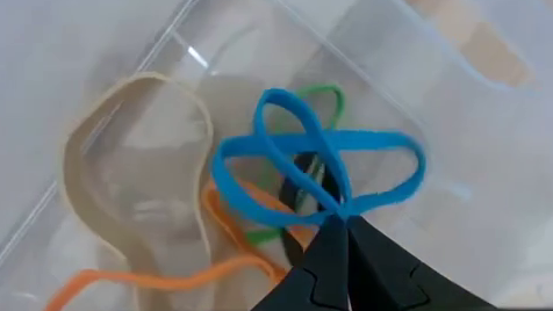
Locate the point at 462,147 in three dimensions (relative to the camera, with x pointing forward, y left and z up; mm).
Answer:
(157, -81, 3)

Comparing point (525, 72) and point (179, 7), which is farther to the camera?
point (525, 72)

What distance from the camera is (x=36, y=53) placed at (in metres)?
0.132

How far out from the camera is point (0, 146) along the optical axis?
0.445ft

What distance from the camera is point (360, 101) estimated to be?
0.488ft

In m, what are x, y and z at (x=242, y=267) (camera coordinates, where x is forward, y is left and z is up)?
(0.151, 0.013, -0.045)

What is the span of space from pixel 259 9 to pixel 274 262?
96 millimetres

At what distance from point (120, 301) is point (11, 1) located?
11.1 centimetres

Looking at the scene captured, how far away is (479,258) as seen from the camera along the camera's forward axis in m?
0.167

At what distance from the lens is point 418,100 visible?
152mm

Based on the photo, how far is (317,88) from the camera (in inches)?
5.68

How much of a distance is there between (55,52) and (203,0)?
5.3 cm

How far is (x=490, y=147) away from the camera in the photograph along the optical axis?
0.522ft

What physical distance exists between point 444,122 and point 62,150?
14.5 cm

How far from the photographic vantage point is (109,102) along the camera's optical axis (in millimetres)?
133

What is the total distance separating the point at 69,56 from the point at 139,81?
0.084 feet

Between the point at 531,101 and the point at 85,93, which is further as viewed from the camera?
the point at 531,101

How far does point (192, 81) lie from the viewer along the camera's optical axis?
140mm

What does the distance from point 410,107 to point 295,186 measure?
0.058 m

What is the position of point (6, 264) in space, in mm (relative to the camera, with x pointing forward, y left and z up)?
(142, 97, -39)

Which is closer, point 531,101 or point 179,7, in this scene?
point 179,7
